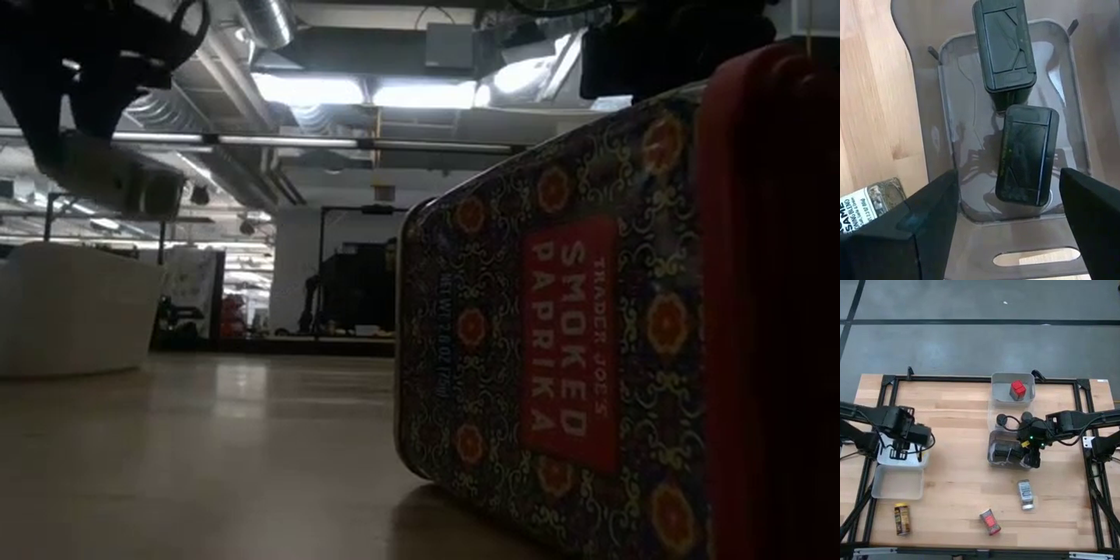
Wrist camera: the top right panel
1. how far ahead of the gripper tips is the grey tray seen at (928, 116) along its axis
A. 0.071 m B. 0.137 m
B. 0.137 m
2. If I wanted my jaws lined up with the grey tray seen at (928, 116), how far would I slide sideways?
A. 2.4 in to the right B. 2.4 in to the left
B. 2.4 in to the left
